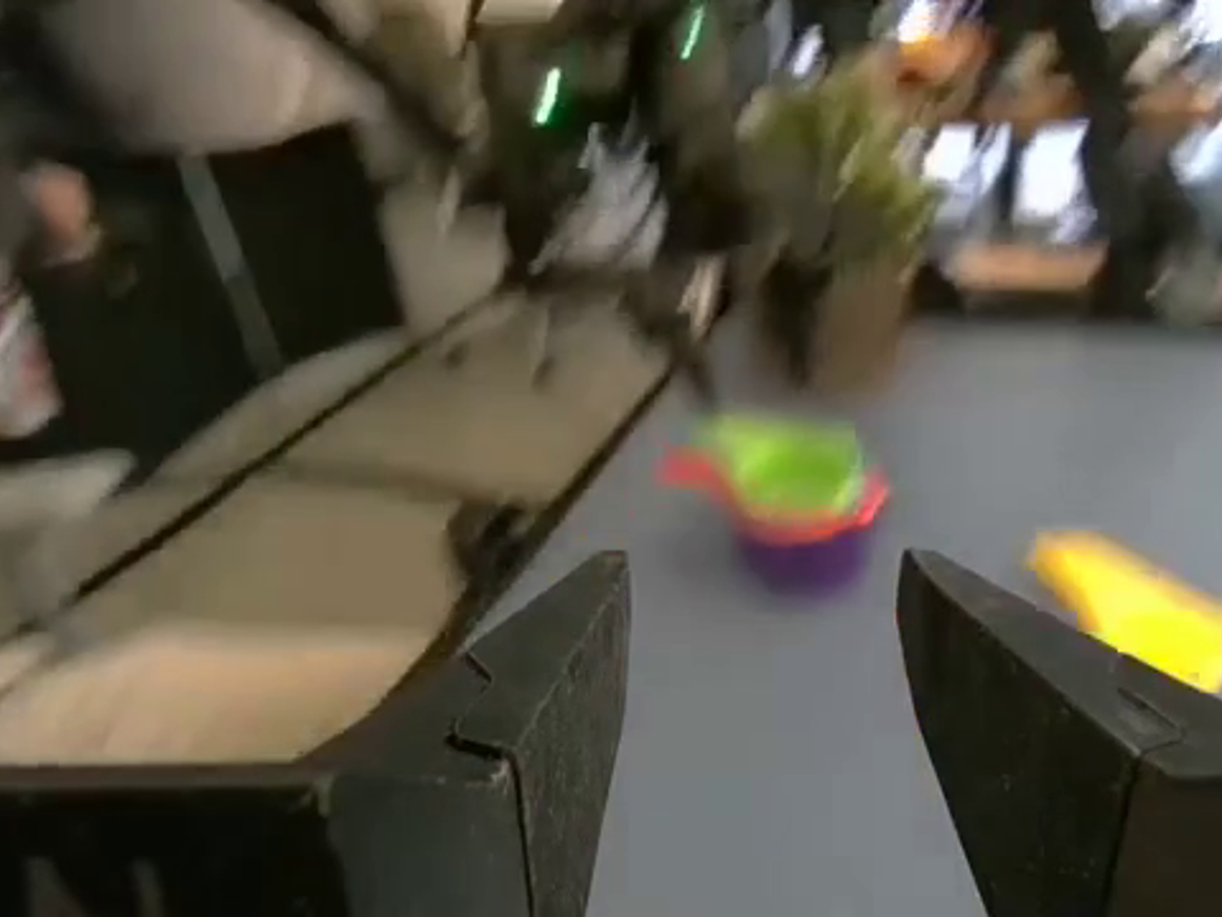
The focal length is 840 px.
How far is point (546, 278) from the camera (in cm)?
40.2
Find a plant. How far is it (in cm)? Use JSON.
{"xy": [831, 136], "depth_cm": 54.9}
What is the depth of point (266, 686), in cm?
71.6
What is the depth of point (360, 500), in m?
2.042
